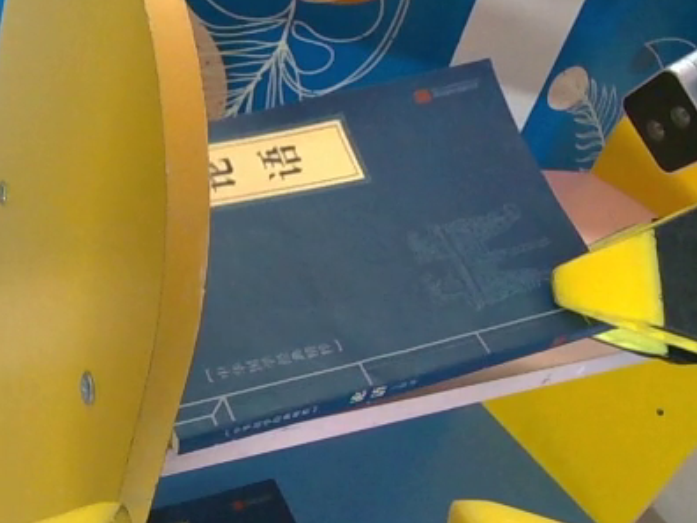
The image puts the yellow side panel near (x=74, y=208) at a depth of 0.22 m.
A string stretched from pixel (x=537, y=6) to the yellow side panel near (x=74, y=208) would measure 0.60 m.
Going straight from pixel (x=639, y=229) to pixel (x=685, y=266) covers 0.03 m.
Of pixel (x=384, y=478) and pixel (x=639, y=229), nearest the camera position is pixel (x=639, y=229).
